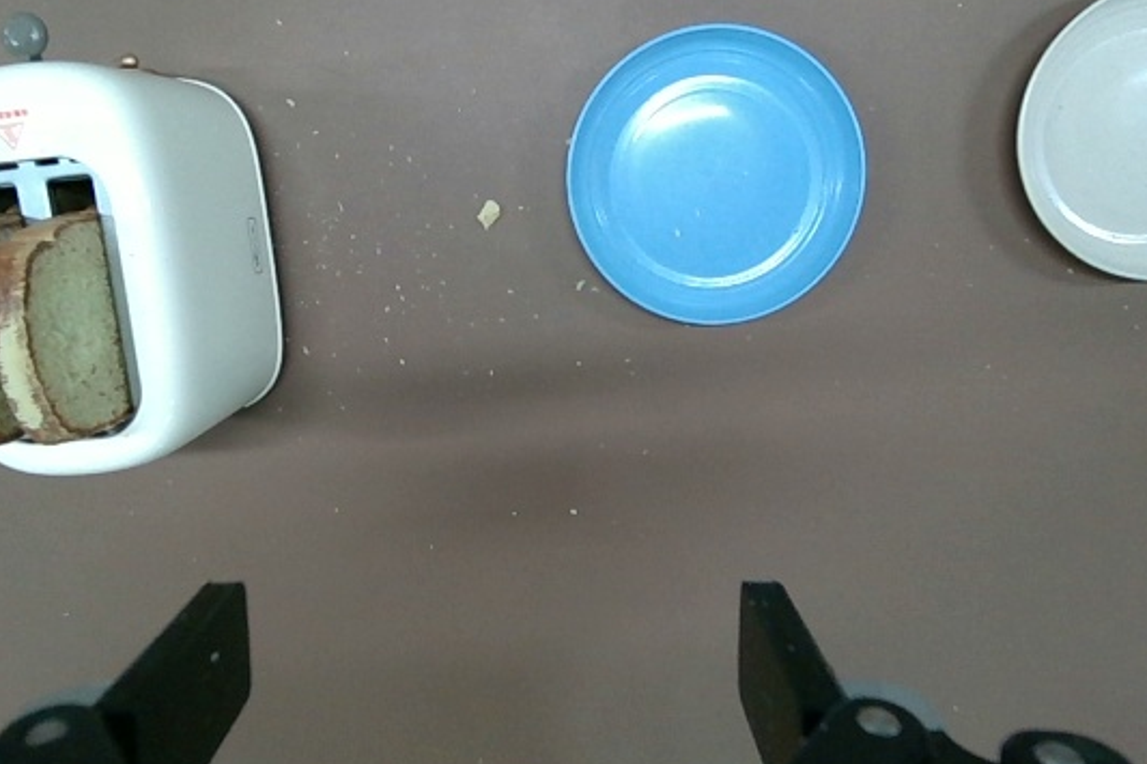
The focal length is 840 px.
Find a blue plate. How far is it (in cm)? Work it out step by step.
Position in the image: (717, 166)
Endpoints: (716, 26), (716, 323)
Size in pixels = 323 − 26 = 297 px
Physical size ≈ 20.0 cm
Distance = focal length × physical size ÷ size in pixels = 840 × 20.0 ÷ 297 = 56.6 cm
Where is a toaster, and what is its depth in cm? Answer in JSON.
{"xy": [41, 136], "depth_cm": 42.7}
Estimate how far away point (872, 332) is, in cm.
59.3
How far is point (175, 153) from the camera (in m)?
0.461
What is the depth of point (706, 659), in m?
0.630
